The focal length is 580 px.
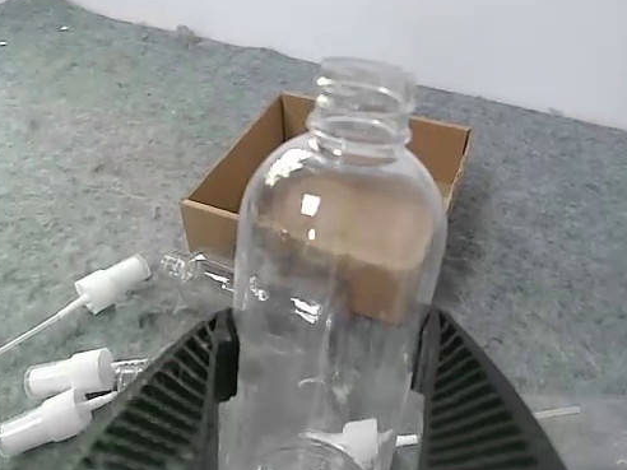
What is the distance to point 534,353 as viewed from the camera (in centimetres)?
35.4

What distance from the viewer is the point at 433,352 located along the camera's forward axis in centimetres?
11.4

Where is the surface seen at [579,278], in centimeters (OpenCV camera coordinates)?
(18.2, 3.0, 39.7)

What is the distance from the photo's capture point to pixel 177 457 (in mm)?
91

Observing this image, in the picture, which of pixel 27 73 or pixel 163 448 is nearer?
pixel 163 448

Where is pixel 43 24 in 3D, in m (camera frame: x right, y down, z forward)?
(-0.321, -0.250, 0.687)

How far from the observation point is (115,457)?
0.086 metres

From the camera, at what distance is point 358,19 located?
0.612m

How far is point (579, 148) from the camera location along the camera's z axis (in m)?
0.506

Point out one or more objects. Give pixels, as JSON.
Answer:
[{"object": "uncapped clear bottle", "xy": [338, 223]}]

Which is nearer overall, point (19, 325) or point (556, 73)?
point (19, 325)

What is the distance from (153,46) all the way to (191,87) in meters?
0.114

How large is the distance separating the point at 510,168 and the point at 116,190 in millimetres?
324

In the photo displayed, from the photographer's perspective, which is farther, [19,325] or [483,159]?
[483,159]

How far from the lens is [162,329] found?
1.141ft

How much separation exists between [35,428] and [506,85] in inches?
19.94

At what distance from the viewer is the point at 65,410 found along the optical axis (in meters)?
0.307

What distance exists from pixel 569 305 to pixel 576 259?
1.76 inches
